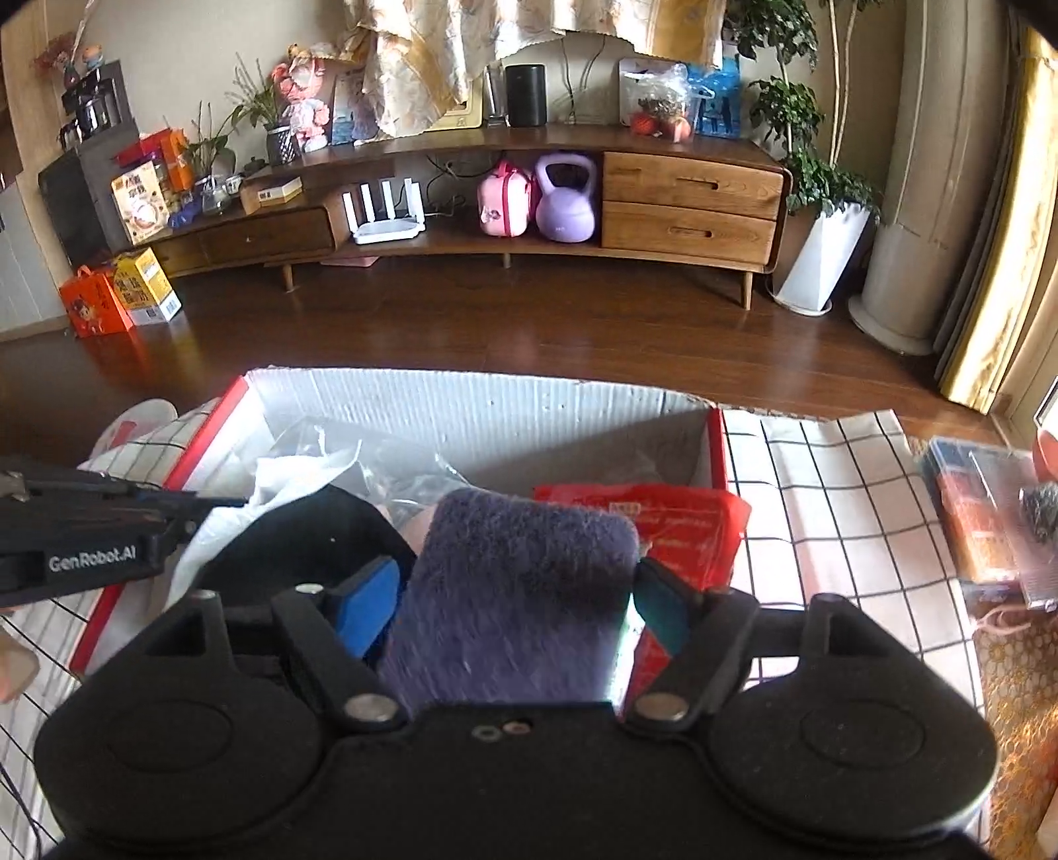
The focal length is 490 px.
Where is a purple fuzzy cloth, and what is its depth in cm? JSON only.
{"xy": [529, 583], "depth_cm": 12.8}
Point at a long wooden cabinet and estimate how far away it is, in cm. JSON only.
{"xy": [688, 198], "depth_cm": 114.2}
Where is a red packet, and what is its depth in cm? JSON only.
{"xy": [661, 516], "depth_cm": 19.9}
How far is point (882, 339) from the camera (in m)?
1.229
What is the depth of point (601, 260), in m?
1.580
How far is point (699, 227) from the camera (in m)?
1.201
